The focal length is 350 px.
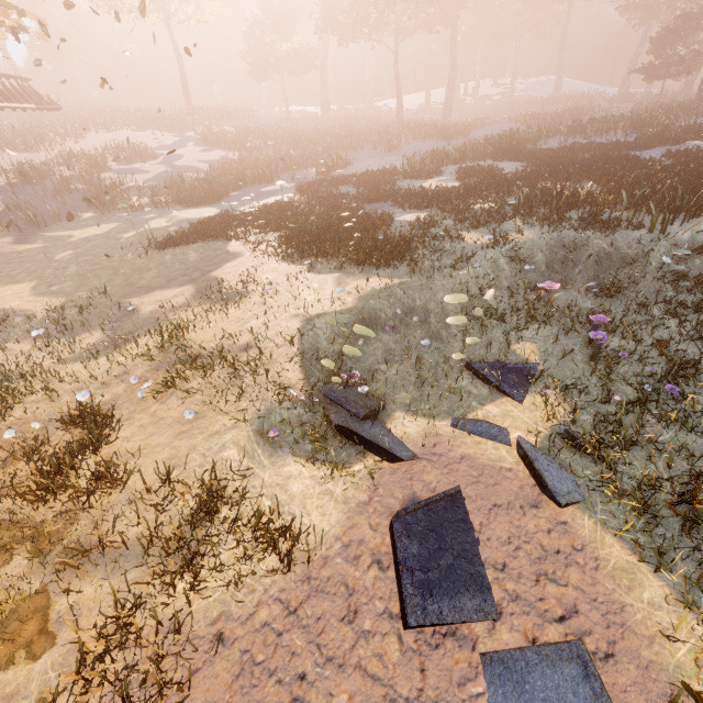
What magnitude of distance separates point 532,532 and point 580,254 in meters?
8.92

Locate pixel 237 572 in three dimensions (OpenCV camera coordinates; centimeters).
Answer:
(-147, 286, 454)

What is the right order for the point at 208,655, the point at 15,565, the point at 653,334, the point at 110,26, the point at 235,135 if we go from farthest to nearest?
the point at 110,26 → the point at 235,135 → the point at 653,334 → the point at 15,565 → the point at 208,655

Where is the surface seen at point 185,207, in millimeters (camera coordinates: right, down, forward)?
(-10630, -9227, 22453)

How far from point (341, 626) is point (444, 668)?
119 centimetres

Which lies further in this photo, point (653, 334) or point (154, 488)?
point (653, 334)

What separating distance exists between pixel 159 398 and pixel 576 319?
9.83 m

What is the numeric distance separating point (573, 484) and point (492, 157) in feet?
84.0

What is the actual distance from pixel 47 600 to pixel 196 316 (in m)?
6.30

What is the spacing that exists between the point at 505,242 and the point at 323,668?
1078 cm

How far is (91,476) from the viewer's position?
18.8ft

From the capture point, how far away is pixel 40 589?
460 cm

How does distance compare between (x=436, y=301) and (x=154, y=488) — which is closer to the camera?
(x=154, y=488)

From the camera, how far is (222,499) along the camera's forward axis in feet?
18.0

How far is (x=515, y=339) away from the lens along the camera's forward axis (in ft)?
27.7

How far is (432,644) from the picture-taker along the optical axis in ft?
12.9

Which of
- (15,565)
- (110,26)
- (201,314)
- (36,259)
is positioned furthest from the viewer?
(110,26)

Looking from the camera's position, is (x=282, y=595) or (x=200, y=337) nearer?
(x=282, y=595)

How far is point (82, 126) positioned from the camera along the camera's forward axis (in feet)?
125

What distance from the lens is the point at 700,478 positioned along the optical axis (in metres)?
4.83

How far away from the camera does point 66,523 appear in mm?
5363

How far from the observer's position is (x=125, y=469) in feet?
19.2

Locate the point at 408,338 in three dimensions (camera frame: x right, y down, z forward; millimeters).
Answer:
(1389, -310, 8633)
